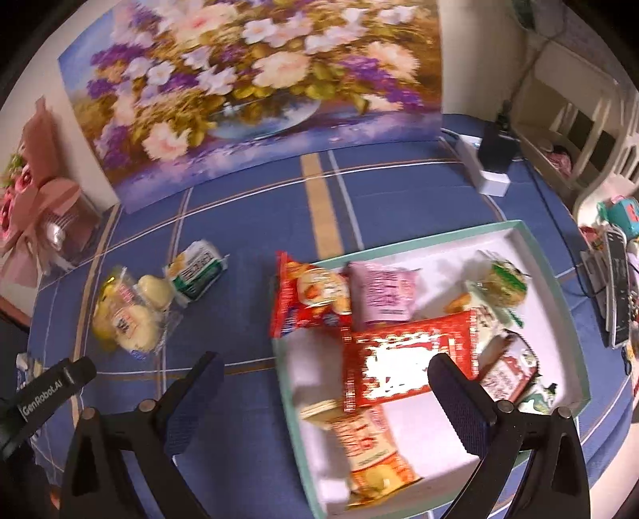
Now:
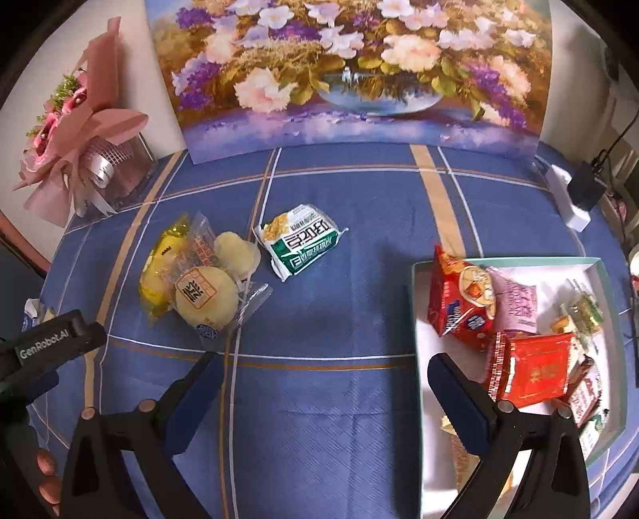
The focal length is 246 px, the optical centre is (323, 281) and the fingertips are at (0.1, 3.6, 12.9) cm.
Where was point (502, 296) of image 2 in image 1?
[364, 289]
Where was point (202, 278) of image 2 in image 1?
[128, 315]
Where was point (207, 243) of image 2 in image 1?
[128, 288]
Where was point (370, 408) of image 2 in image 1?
[259, 404]
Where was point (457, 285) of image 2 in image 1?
[296, 290]
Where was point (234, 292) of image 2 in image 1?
[154, 322]
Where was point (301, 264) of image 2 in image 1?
[197, 291]
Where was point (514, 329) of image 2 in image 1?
[375, 320]
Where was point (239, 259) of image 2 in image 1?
[156, 295]
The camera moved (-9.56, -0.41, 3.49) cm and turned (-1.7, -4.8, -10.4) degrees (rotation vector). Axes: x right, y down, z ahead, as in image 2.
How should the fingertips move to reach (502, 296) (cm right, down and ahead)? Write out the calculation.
Match in image 1: (364, 289)
Lens distortion: too large to triangulate
Depth by eye ~ 15.7 cm
Right of the camera ~ 14.2 cm
Down from the camera ~ 1.2 cm
Offset = (right, down, depth) - fingertips = (14.2, 1.2, 15.7) - (0.1, 3.6, 12.9) = (14.1, -2.4, 2.8) cm
If I closed now, would that point be between the fingertips? no
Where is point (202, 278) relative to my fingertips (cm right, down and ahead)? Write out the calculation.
Match in image 1: (128, 315)
Lens distortion: too large to triangulate
Depth by eye ~ 17.8 cm
Right of the camera ~ -9.6 cm
Down from the camera ~ -0.2 cm
Offset = (right, down, depth) - fingertips = (-9.6, -0.2, 17.8) - (0.1, 3.6, 12.9) = (-9.7, -3.8, 4.9) cm
If I closed now, would that point be between the fingertips? no
